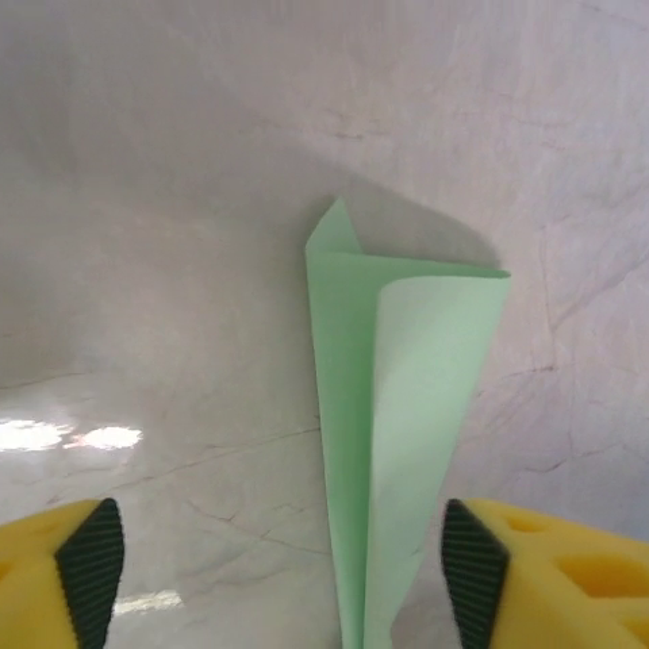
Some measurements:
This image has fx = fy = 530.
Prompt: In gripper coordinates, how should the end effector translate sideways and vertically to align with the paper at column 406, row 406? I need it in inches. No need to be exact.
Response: The alignment correction needed for the paper at column 406, row 406 in the gripper's own frame is 2 inches to the right and 1 inch down.

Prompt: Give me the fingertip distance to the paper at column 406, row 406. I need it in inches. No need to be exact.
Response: Straight-line range from the fingertips to the paper at column 406, row 406: 3 inches.

